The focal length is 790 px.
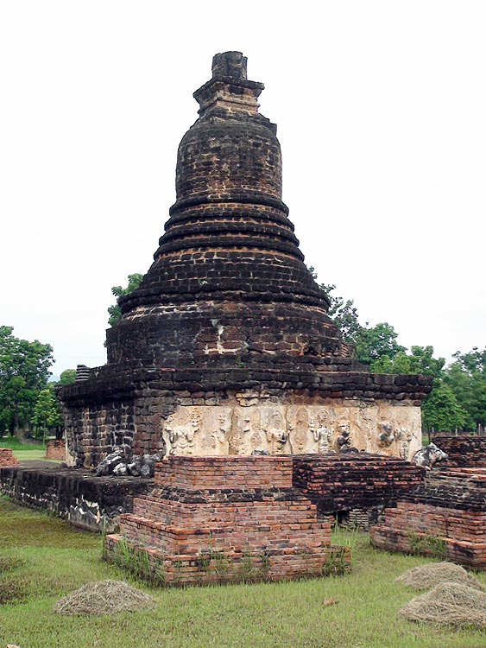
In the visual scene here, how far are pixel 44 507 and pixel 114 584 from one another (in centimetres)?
873

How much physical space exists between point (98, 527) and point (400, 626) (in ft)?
23.3

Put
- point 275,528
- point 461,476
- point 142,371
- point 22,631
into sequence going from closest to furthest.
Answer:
point 22,631 < point 275,528 < point 461,476 < point 142,371

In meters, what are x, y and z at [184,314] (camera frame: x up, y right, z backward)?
(0.21, -1.25, -16.86)

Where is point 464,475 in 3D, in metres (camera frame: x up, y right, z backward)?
(-2.17, 3.18, -11.36)

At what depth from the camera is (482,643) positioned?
6.54m

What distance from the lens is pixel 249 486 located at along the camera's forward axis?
981 cm

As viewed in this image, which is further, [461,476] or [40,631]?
[461,476]

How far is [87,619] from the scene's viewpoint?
23.4ft

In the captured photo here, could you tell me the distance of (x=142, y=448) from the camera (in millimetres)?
14883

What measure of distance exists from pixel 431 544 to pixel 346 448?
548 cm

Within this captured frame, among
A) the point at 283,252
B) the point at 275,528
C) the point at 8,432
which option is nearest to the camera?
the point at 275,528

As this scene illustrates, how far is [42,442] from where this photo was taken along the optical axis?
5878cm

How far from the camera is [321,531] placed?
9.30m

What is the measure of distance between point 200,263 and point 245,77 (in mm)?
5304

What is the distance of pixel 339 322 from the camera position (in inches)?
1738

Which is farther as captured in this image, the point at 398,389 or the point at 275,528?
the point at 398,389

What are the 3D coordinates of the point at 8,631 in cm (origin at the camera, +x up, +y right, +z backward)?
(-263, -201, -678)

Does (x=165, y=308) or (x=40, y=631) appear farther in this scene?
(x=165, y=308)

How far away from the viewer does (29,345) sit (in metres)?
56.4

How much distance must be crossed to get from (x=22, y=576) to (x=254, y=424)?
7162mm

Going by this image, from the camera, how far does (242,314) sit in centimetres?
1670

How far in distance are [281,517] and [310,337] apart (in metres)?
8.18
